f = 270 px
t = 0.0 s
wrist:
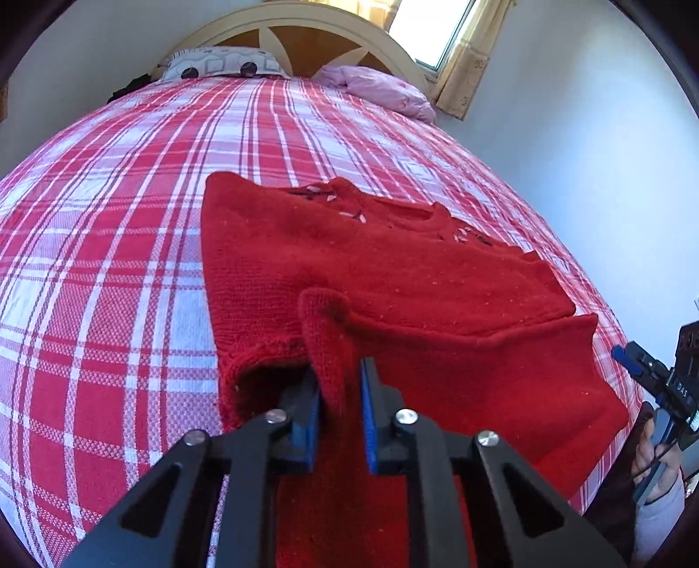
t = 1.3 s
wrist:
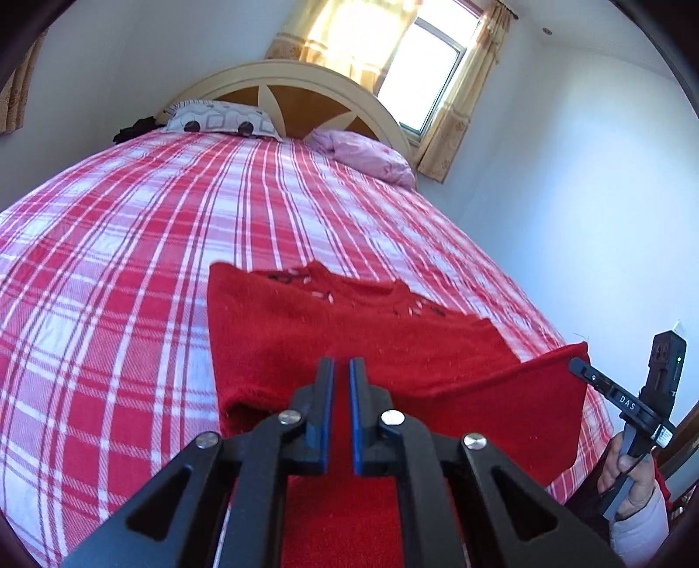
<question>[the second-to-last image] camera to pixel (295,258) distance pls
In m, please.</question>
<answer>0.148</answer>
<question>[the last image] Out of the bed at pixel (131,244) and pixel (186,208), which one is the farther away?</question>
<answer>pixel (186,208)</answer>
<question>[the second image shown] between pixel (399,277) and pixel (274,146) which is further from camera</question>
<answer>pixel (274,146)</answer>
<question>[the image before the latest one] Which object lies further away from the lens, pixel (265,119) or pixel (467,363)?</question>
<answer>pixel (265,119)</answer>
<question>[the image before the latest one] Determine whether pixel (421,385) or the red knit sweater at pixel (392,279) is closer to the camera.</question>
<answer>pixel (421,385)</answer>
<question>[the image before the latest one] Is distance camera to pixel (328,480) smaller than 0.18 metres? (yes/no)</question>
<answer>yes</answer>
